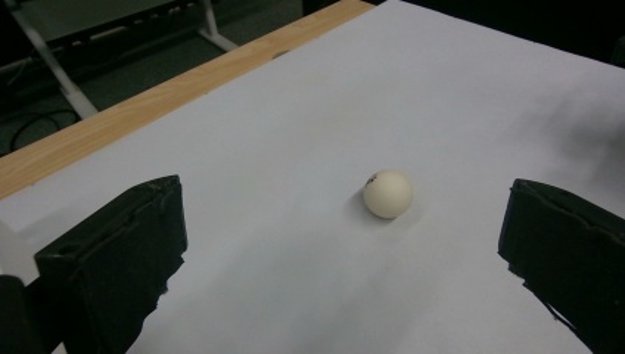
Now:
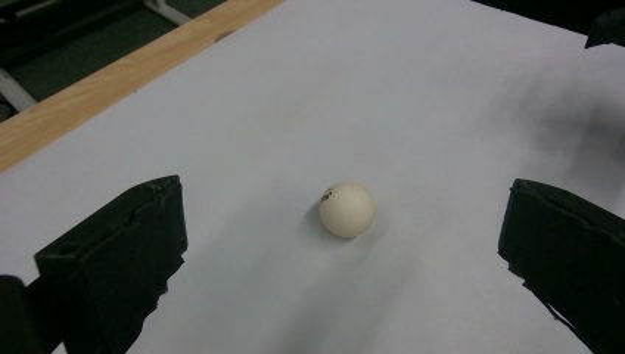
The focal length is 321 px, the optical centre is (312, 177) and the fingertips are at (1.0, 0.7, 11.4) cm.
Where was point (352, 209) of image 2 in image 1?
[393, 192]
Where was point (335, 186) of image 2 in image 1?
[379, 172]
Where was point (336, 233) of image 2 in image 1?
[378, 214]
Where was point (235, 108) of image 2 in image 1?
[289, 112]
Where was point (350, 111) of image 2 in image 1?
[392, 118]
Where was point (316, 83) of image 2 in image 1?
[362, 94]
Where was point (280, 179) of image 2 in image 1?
[329, 169]
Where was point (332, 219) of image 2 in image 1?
[374, 200]
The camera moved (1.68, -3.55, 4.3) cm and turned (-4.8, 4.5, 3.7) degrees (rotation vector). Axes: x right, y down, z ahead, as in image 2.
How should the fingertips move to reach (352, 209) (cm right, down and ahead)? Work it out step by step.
Same point in image 1: (393, 192)
Lens distortion: small
Without the rotation = (393, 192) rotated by (4.8, -4.5, -3.7) degrees = (367, 161)
Shift in y = 161 - 209 = -48 px
Pixels from centre = 161 - 177 = -16 px
Depth = (focal length · move down - pixels from centre · move ahead) / shift = (321 · (-3.55) - (-16) · 4.3) / (-48) = (-1139.55 - (-68.8)) / (-48) = -1070.75 / (-48) = 22.3 cm
Right of the camera = (x - centre x) · depth / focal length = (352 - 312) · 22.3 / 321 = 2.8 cm
Down from the camera = (y - centre y) · depth / focal length = (209 - 177) · 22.3 / 321 = 2.2 cm
From the fingertips = (right, down, depth) - fingertips = (2.8, 2.2, 22.3) - (1.0, 0.7, 11.4) = (1.8, 1.5, 10.9) cm
Would the fingertips close on that exact spot? no
